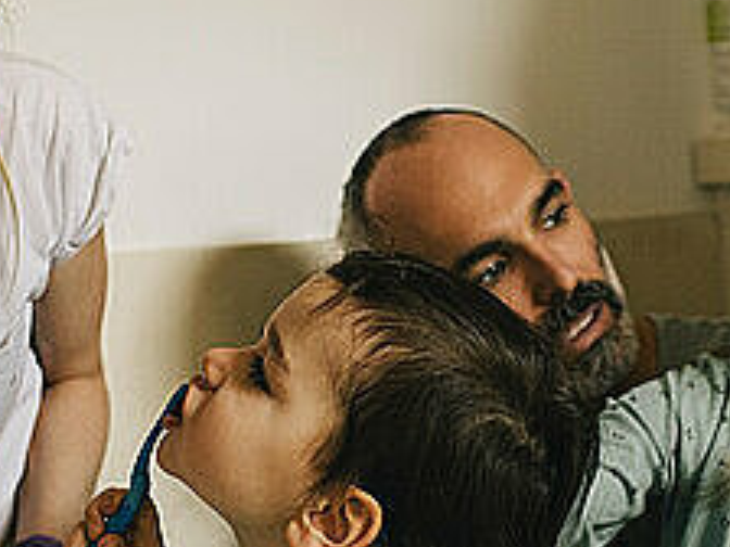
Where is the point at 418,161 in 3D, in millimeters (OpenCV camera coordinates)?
(36, -76, 1220)

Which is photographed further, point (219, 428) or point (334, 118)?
point (334, 118)

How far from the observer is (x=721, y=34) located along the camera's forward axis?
4.54 feet

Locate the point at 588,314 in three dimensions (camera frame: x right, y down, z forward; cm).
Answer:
(16, 3, 130)

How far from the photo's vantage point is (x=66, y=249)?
3.50ft

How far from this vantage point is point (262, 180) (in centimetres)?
118

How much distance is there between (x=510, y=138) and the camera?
1276mm

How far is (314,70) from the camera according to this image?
3.87ft

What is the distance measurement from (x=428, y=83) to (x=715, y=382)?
0.93 ft

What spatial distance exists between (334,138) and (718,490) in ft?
1.12

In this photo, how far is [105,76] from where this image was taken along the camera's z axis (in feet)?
3.56

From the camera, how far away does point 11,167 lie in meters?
1.01

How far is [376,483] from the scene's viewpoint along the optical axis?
2.83 ft

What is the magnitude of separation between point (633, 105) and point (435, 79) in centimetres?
21

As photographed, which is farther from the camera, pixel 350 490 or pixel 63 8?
pixel 63 8

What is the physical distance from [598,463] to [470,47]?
1.03 feet

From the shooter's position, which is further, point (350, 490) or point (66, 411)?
point (66, 411)

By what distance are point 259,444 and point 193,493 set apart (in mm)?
136

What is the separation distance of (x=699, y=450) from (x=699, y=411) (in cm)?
3

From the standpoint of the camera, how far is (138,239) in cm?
113

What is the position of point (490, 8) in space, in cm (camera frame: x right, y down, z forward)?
(9, -19, 126)
